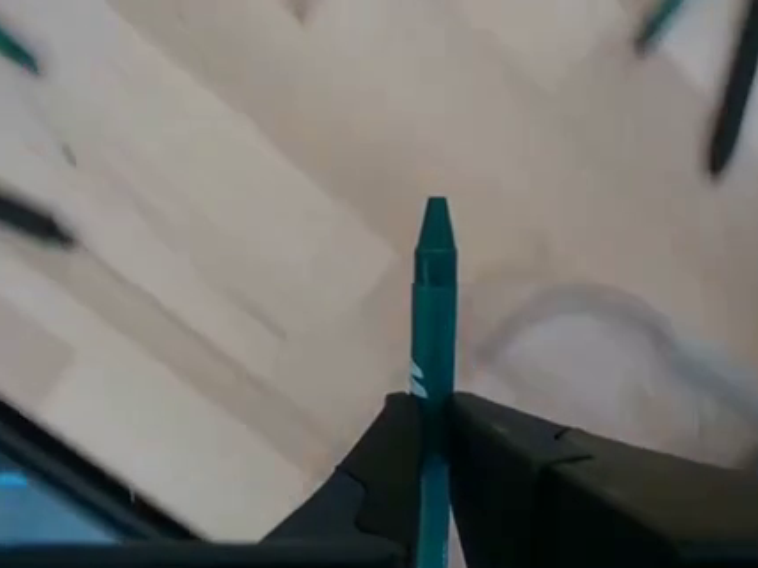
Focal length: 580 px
[request] To point my fingers straight at the green crayon near (433, 337), up or down in my image? Reply in plain English.
[reply] To point straight at the green crayon near (433, 337), the robot's hand shifts in its camera picture up.
[request] How far does the green crayon near (433, 337) lie from the point of view of this shot? Reply in plain English.
[reply] Relative to the camera, the green crayon near (433, 337) sits at a depth of 4.0 inches.
